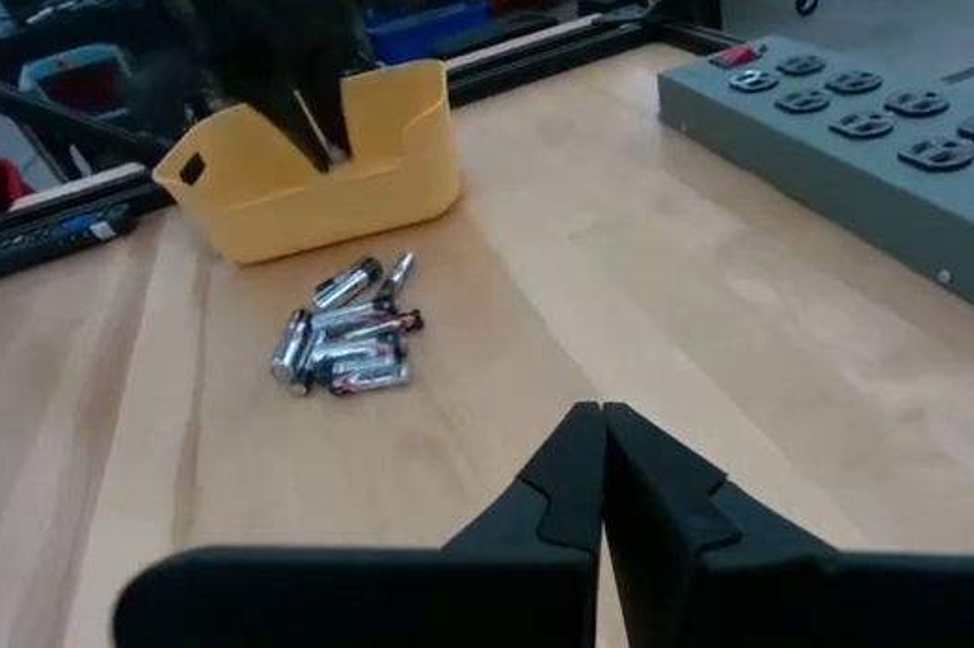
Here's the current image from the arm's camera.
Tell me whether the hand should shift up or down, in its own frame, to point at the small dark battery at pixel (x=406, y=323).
down

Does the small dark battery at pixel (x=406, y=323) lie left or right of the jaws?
left

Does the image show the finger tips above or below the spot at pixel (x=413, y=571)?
above

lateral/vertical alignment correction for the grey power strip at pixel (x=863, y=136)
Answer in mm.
right 166 mm and up 34 mm

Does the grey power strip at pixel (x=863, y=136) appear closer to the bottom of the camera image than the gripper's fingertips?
no

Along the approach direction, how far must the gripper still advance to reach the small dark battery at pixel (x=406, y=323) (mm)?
224 mm

